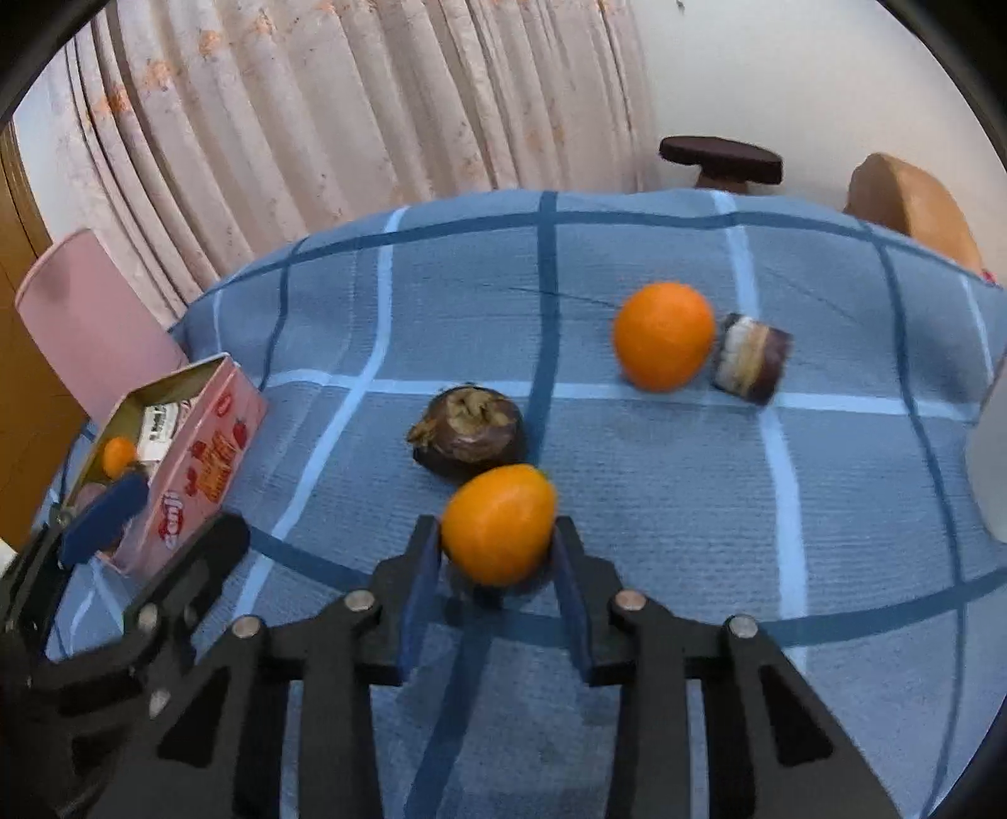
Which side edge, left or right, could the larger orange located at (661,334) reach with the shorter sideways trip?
right
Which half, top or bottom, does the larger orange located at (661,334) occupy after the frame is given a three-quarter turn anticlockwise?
bottom
